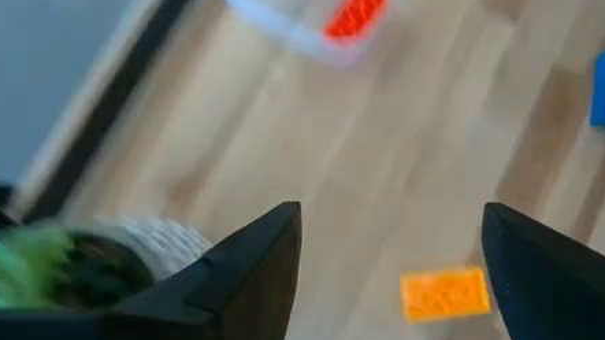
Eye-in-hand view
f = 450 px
In terms of horizontal position, does the orange three-stud block at x=442, y=294 sit left of the gripper? True or false?
false

Should the gripper move down or up in the image to stay away from the orange three-stud block at x=442, y=294?
up

